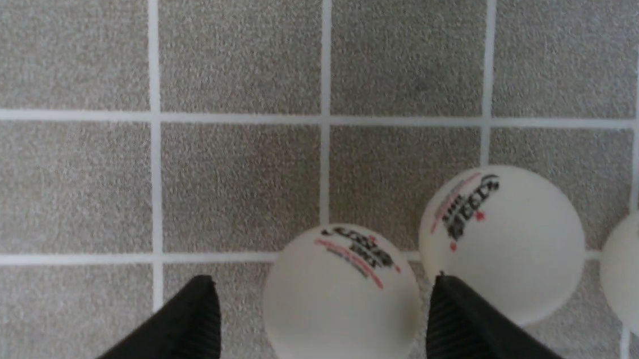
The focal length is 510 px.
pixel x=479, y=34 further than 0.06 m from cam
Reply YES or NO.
YES.

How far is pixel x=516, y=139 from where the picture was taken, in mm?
155 mm.

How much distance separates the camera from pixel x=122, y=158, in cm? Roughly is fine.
14 cm.

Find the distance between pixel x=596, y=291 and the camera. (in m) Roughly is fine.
0.16 m.

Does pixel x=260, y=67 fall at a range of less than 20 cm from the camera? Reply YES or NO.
YES.

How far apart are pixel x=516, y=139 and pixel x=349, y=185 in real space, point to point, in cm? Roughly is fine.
5 cm.

